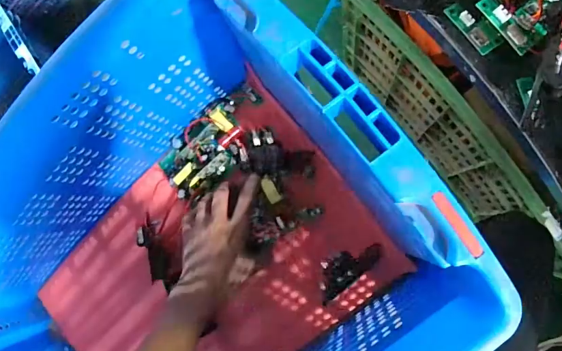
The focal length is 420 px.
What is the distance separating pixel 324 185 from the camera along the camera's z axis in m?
0.53

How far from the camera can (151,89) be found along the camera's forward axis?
44.2 cm

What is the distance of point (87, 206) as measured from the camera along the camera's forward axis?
0.54 metres

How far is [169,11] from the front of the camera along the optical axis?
13.83 inches

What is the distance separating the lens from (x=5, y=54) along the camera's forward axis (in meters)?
0.81

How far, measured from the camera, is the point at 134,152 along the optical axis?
52.5 cm

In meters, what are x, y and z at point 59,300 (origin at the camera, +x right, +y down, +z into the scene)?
(-0.362, 0.184, 0.592)

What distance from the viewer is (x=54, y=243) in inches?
21.13

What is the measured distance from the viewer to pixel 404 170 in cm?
25.5

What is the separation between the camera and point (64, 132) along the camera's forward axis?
38.1 centimetres
